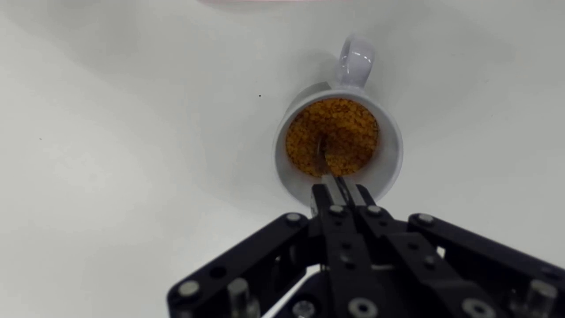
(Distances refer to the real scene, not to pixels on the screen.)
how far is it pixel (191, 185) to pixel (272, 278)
around 254mm
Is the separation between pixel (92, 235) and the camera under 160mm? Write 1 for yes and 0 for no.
0
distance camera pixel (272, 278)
around 105mm
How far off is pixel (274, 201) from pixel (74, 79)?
around 245mm
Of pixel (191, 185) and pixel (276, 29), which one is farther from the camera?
pixel (191, 185)
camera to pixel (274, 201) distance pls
around 336mm
